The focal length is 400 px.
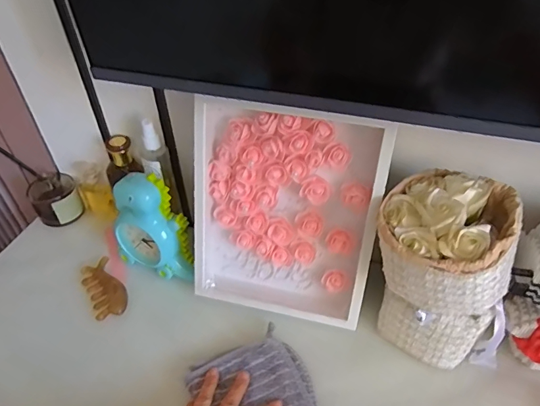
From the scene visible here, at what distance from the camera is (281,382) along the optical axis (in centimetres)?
45.9

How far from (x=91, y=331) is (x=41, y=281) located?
12.1cm

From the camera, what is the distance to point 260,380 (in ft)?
1.525

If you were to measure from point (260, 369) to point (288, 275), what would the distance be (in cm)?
12.4

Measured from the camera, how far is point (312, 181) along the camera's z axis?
467 mm

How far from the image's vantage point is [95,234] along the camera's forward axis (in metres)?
0.637

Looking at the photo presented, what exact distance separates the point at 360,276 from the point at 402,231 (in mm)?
106

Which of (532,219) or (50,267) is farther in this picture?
(50,267)

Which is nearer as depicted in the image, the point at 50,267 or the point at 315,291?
the point at 315,291

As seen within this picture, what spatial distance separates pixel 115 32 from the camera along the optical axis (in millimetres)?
723

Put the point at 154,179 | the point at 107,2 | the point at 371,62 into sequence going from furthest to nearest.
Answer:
the point at 371,62 → the point at 107,2 → the point at 154,179

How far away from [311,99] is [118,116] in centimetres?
33.0

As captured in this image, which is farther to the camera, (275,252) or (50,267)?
(50,267)

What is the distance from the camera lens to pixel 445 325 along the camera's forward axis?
1.420 feet

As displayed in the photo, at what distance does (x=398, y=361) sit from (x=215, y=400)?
22.5 centimetres

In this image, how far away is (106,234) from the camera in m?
0.636

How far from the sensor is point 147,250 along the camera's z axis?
0.581m

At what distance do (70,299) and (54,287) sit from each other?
35 millimetres

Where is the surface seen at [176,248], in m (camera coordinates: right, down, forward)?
(-0.128, 0.062, 0.560)

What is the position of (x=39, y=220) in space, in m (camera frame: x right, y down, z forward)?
(-0.371, 0.028, 0.664)

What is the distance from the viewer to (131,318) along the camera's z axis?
0.539 m

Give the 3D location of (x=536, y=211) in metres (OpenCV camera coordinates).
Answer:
(0.301, 0.009, 0.443)

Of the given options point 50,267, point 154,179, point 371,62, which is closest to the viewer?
point 154,179
